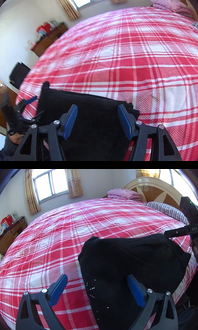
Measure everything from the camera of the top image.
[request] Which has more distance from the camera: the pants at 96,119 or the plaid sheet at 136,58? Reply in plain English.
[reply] Of the plaid sheet at 136,58 and the pants at 96,119, the more remote from the camera is the plaid sheet.
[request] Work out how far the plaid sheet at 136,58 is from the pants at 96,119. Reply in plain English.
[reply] Measured point to point, the plaid sheet at 136,58 and the pants at 96,119 are 16.7cm apart.
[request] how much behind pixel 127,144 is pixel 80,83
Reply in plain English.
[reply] The camera's distance to pixel 80,83 is greater than its distance to pixel 127,144 by 12.7cm.
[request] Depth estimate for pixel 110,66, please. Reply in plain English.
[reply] The camera is separated from pixel 110,66 by 20.9cm.
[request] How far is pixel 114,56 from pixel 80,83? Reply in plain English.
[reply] The estimated distance from pixel 80,83 to pixel 114,56 is 12.3cm.
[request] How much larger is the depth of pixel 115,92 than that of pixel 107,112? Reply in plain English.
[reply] Measured from the camera, pixel 115,92 sits behind pixel 107,112 by 2.1cm.
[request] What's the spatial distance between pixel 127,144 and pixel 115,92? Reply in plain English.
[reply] Measured in 3D, the distance from pixel 127,144 to pixel 115,92 is 9.8cm.
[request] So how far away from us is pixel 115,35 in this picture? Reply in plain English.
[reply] Seen from the camera, pixel 115,35 lies at a depth of 31.6cm.
